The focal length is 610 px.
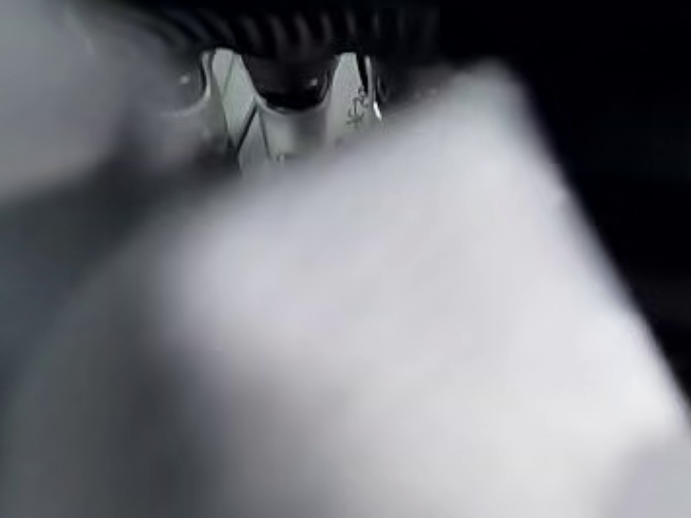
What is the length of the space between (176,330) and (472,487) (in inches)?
1.86

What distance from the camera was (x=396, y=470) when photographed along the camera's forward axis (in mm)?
80

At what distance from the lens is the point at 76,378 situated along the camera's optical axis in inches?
3.02

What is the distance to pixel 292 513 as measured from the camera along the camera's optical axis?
0.258 ft

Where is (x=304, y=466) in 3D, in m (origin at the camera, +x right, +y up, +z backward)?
(-0.006, -0.029, -0.080)

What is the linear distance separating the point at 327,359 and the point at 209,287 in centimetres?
2.0

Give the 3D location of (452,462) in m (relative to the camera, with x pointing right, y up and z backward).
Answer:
(0.015, -0.028, -0.081)

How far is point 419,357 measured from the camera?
0.286ft

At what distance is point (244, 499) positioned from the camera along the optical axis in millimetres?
80

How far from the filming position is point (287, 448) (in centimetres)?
8.1

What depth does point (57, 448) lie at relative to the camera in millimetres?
88

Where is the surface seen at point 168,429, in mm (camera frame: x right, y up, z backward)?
(-26, -25, -85)

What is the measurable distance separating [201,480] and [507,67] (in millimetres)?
73

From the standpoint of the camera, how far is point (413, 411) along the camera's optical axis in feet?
0.27

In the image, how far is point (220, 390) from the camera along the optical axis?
84 mm

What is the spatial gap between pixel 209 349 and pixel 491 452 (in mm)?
43
